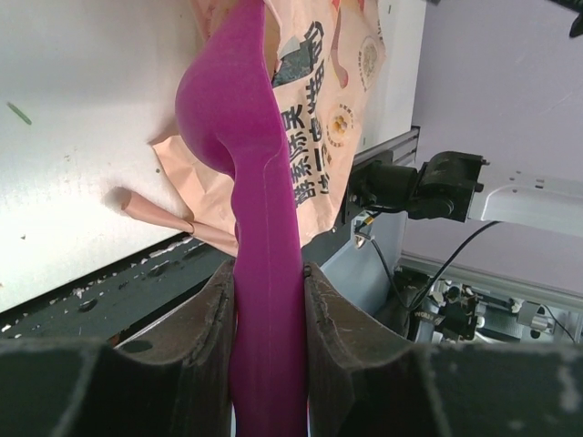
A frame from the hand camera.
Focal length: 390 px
How far off is the point at x=368, y=230 from whoever took this picture?
~64.6 cm
How far away from the viewer does the point at x=432, y=205 sit?
~50.6 cm
Say the depth of the point at x=475, y=40.
~73.5 cm
How far into the scene is the point at x=578, y=159, counting from the camera?
~71.6 cm
Give me the depth of the point at x=182, y=261.
~27.1 cm
What's the distance to the point at x=52, y=380 from the camera position?
~3.1 cm
How far is it from the point at x=182, y=261 over to the point at x=52, y=380?
~24.7 cm
Checking: how far is the point at x=288, y=411 from my camera right now?
~10.3 cm
